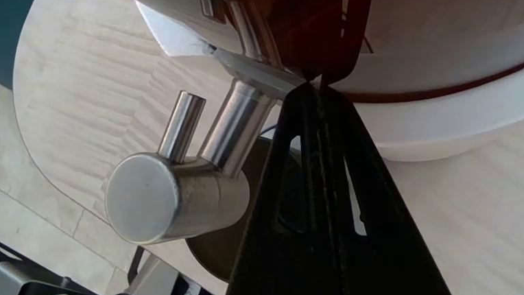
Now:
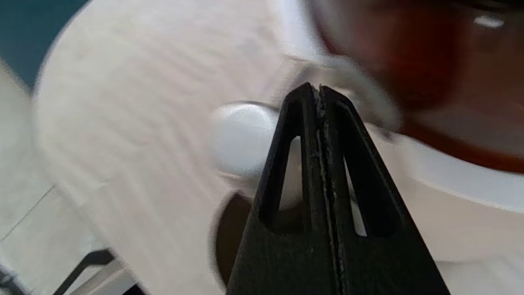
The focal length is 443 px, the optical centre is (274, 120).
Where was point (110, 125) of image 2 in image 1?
[90, 125]
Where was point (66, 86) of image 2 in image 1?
[38, 100]
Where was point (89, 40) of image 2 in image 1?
[43, 48]
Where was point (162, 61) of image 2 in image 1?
[114, 46]
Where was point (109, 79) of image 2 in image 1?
[73, 80]
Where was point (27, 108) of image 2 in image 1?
hidden
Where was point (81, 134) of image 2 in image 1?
[68, 141]
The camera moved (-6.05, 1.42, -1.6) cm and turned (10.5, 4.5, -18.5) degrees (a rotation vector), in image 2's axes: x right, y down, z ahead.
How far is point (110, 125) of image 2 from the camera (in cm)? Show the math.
Match in image 1: (90, 125)
Lens distortion: small
With the camera's turn undone = (90, 125) rotated by (-10.5, -4.5, 18.5) degrees = (42, 140)
Shift in x = 42 - 110 = -68 px
Pixels from centre = 42 - 274 = -232 px
Depth = (focal length * move right - pixels from centre * move ahead) / shift = (443 * (-6.05) - (-232) * (-1.6)) / (-68) = (-2680.15 - 371.2) / (-68) = -3051.35 / (-68) = 44.9 cm
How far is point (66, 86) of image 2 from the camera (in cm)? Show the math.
Match in image 1: (38, 100)
Lens distortion: small
With the camera's turn undone = (38, 100) rotated by (-10.5, -4.5, 18.5) degrees = (0, 98)
Shift in x = 0 - 66 = -66 px
Pixels from centre = 0 - 274 = -274 px
Depth = (focal length * move right - pixels from centre * move ahead) / shift = (443 * (-6.05) - (-274) * (-1.6)) / (-66) = (-2680.15 - 438.4) / (-66) = -3118.55 / (-66) = 47.3 cm
